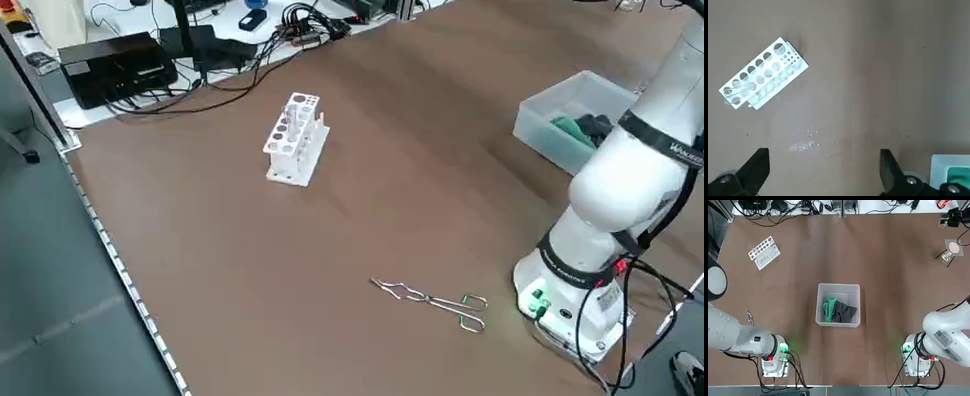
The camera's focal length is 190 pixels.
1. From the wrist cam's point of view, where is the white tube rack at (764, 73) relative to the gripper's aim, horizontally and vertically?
187 mm to the left, 49 mm up
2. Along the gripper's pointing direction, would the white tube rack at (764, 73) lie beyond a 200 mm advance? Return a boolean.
True
